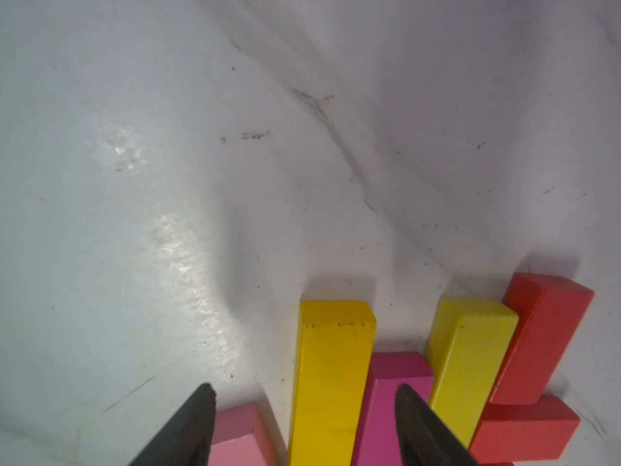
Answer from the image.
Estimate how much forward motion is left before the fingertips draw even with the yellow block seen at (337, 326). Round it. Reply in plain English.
It's 0.02m.
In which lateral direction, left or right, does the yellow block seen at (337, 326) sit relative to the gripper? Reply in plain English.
Hmm, right.
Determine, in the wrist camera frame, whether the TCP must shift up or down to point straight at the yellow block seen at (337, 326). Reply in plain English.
Should be up.
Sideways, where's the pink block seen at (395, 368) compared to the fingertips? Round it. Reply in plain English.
My estimate is 0.04m to the right.
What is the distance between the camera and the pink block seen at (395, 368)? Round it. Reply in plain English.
Looks like 0.12m.
